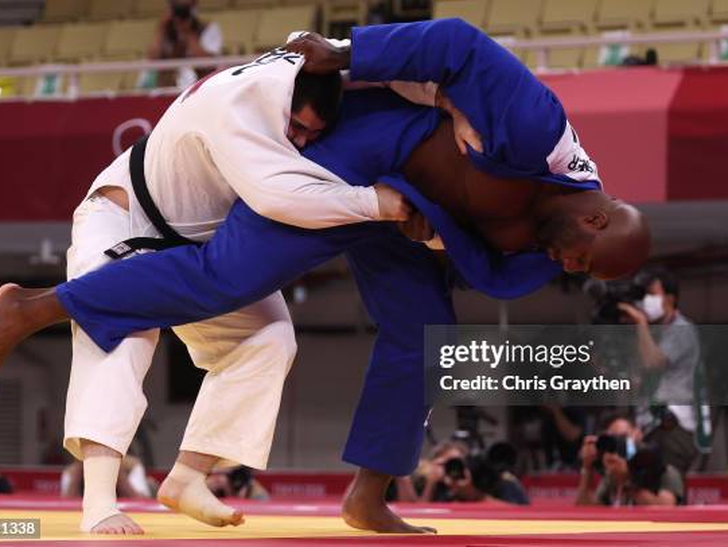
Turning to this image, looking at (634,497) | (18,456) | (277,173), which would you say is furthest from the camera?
(18,456)

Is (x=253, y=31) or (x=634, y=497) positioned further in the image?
(x=253, y=31)

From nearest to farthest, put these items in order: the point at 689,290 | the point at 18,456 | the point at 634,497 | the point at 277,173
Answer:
the point at 277,173 → the point at 634,497 → the point at 689,290 → the point at 18,456

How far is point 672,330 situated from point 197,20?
34.9 feet

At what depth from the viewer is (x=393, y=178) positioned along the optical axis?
225 inches

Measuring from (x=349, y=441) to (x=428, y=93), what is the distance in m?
0.80

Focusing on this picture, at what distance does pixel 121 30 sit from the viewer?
2046 cm

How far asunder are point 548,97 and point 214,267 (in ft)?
2.34

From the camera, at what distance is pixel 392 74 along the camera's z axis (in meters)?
5.53

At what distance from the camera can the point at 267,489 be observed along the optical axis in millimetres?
16466

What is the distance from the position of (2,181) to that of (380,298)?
1031 centimetres

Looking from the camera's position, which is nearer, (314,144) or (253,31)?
(314,144)

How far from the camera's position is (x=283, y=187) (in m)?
5.47

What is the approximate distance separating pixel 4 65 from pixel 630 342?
14.6 meters

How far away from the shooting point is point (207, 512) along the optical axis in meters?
5.63

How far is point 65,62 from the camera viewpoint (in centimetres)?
2016

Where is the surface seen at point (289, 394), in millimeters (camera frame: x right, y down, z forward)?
(-500, 813, 19873)

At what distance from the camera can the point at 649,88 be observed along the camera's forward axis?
14382mm

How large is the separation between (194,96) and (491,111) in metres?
0.70

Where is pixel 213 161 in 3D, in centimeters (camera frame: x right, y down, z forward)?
(-30, -22, 578)

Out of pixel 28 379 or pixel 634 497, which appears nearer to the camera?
pixel 634 497

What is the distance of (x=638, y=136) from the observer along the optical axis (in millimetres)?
14194

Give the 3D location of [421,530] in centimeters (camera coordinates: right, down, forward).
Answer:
(12, 52, 597)
